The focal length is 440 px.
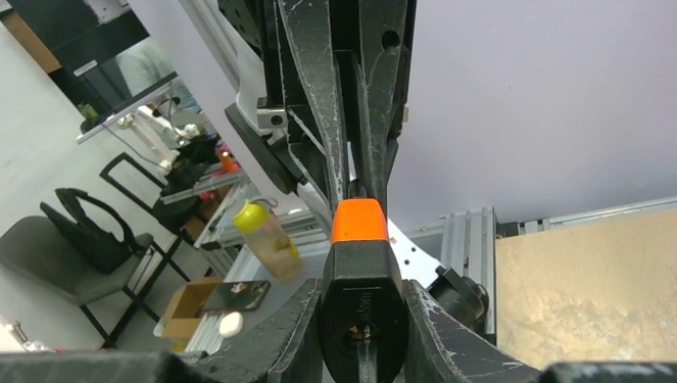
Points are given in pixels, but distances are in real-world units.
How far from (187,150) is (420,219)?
1056 millimetres

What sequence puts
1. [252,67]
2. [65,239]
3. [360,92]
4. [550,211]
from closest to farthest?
[360,92] < [252,67] < [550,211] < [65,239]

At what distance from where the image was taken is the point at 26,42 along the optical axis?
254.9 cm

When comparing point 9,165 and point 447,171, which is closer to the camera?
point 447,171

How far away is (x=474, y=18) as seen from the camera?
1.977 ft

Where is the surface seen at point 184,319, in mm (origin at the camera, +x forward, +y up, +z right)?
(1566, -447, -535)

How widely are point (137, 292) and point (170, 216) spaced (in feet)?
2.86

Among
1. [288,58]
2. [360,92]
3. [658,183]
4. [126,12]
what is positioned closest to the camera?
[360,92]

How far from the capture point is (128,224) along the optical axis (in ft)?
8.59

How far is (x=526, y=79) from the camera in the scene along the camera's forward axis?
0.63 metres

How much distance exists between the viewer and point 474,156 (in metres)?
0.73

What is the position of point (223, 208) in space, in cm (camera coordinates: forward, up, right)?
(138.9, -5.5, -35.1)

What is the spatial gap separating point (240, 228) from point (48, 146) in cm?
220.2

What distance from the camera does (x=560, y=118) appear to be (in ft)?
2.13

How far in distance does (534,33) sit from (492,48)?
0.188ft

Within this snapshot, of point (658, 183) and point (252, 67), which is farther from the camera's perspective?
point (658, 183)

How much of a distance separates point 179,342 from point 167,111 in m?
0.81

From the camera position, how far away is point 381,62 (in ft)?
0.59

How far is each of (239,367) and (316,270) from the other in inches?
31.84

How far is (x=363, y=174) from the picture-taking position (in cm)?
17.5

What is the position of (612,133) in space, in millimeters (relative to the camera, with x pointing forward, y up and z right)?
(638, 88, 411)

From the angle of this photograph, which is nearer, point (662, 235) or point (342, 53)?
point (342, 53)

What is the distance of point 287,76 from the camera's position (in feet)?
0.68
